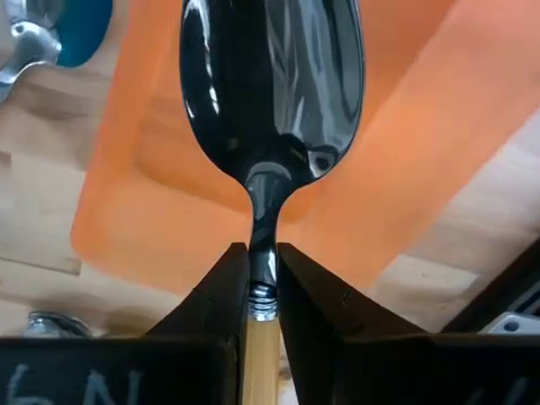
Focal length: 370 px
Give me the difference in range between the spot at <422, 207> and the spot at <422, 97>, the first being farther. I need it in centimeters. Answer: 4.1 centimetres
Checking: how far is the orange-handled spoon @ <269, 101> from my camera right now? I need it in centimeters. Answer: 9.1 centimetres
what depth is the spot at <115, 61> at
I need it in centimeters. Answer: 16.5 centimetres
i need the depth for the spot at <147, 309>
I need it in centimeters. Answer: 27.0 centimetres
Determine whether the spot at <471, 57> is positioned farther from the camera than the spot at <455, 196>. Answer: Nope
